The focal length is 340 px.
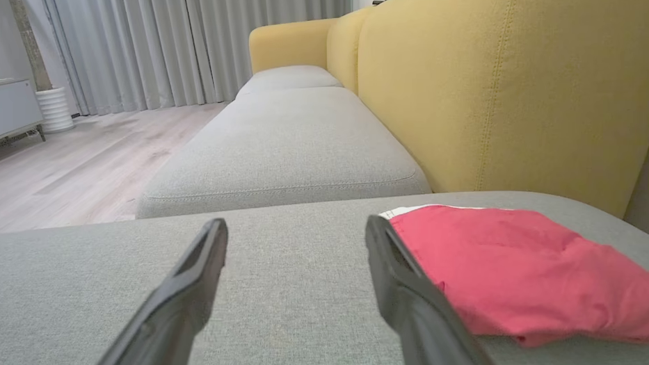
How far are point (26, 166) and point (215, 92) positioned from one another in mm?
1896

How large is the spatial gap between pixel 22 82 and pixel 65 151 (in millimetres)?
678

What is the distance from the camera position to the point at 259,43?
264.0 centimetres

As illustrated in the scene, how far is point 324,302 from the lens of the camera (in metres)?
0.263

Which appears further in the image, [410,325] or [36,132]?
[36,132]

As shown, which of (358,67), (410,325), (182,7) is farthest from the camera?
(182,7)

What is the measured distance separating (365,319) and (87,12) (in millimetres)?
4020

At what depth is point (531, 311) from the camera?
21.1cm

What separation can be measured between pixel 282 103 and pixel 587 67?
32.18 inches

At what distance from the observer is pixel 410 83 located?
33.15 inches

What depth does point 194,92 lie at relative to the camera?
344.4 cm

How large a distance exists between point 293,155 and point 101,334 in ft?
1.580

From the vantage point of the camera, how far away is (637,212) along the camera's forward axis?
0.633m

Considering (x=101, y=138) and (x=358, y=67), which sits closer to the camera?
(x=358, y=67)

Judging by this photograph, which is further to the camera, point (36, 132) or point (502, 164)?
point (36, 132)

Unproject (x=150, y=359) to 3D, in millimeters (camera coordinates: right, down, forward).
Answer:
(-32, 33, 59)

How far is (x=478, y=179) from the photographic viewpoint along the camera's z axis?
0.604m

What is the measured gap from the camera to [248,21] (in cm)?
327.7

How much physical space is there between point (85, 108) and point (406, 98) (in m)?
3.719

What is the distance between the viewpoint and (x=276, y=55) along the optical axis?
8.707ft

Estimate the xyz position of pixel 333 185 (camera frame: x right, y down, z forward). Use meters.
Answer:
(0.015, 0.005, 0.605)

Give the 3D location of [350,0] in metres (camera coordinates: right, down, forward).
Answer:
(0.237, -1.677, 3.270)

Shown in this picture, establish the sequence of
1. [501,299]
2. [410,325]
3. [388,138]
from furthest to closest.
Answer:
[388,138]
[501,299]
[410,325]
